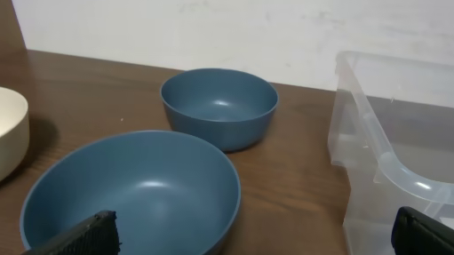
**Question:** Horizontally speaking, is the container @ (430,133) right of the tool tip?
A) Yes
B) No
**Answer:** A

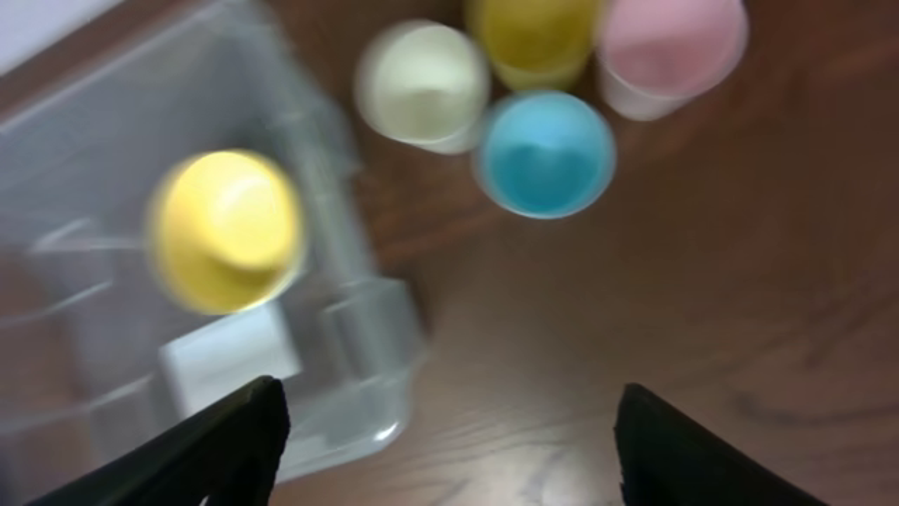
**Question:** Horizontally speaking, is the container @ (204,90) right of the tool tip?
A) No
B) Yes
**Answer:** A

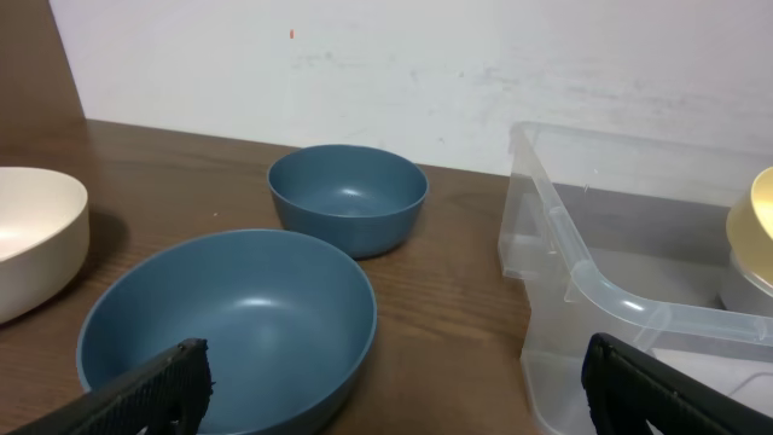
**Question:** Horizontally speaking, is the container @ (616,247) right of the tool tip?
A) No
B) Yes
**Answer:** B

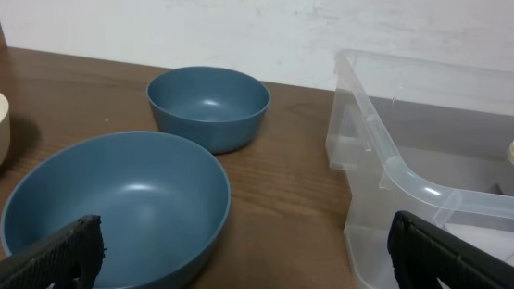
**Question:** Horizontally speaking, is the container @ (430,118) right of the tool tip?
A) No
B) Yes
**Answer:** B

